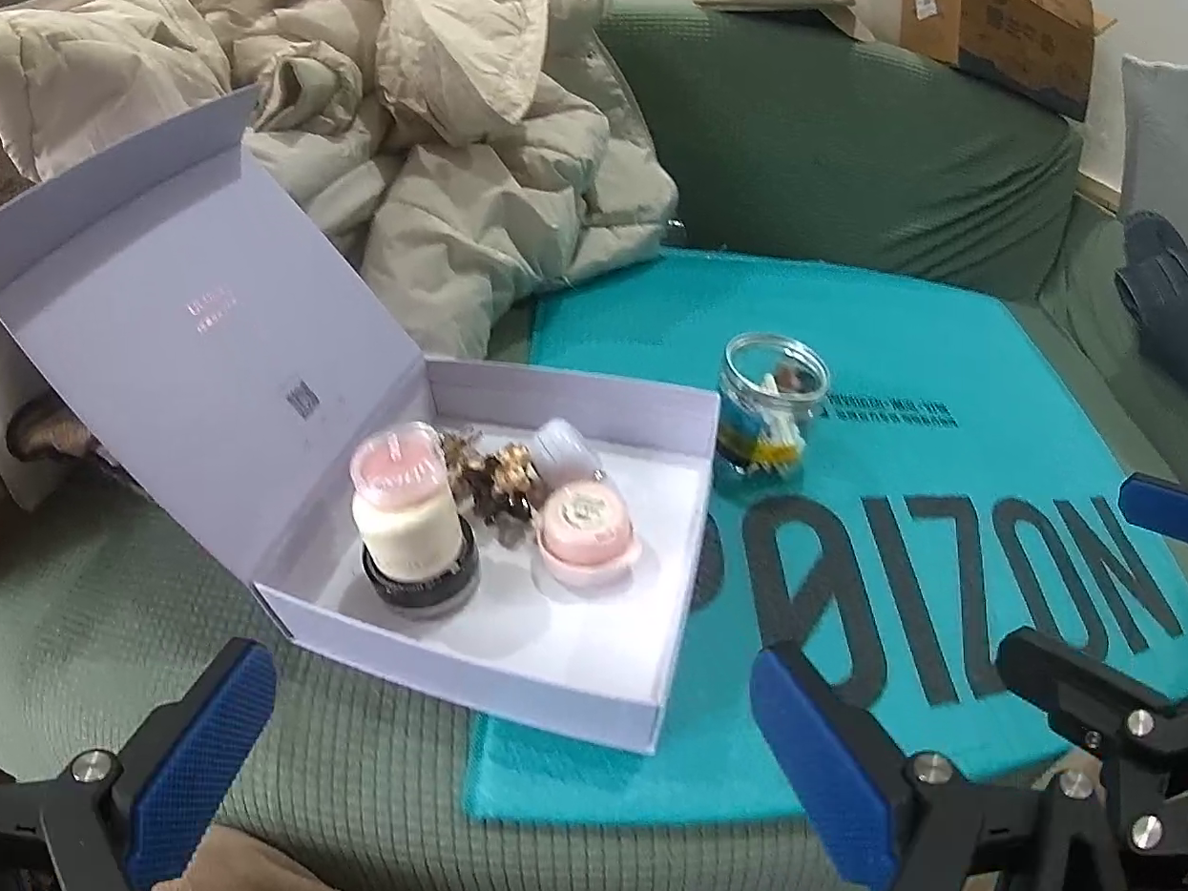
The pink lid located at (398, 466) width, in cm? It measures about 4.7cm.
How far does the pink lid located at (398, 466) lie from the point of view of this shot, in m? Its depth is about 0.290m.
